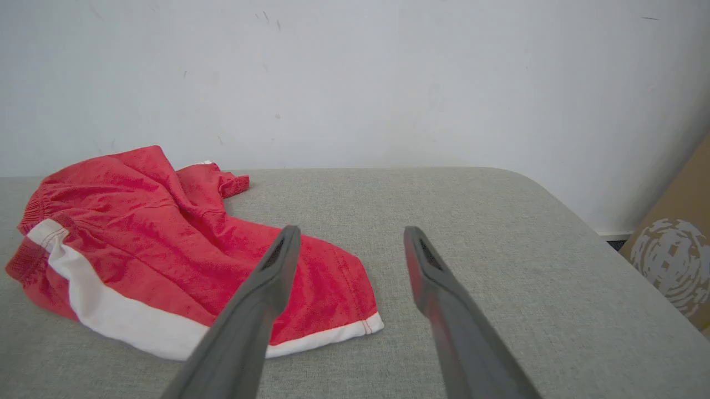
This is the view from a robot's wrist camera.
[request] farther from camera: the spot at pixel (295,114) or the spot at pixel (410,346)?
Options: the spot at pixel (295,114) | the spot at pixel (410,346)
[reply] the spot at pixel (295,114)
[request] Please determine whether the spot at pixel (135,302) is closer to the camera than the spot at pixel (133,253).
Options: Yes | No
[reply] Yes
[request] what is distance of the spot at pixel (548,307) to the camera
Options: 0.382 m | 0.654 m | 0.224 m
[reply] 0.224 m
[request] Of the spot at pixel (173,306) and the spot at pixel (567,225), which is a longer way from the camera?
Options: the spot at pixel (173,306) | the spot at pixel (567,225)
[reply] the spot at pixel (567,225)
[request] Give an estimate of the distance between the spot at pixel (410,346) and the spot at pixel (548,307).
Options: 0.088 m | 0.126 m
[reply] 0.126 m
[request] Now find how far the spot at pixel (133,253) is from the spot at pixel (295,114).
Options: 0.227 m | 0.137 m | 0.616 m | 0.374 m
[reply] 0.374 m
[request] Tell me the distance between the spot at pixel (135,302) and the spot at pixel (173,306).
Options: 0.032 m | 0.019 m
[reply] 0.032 m
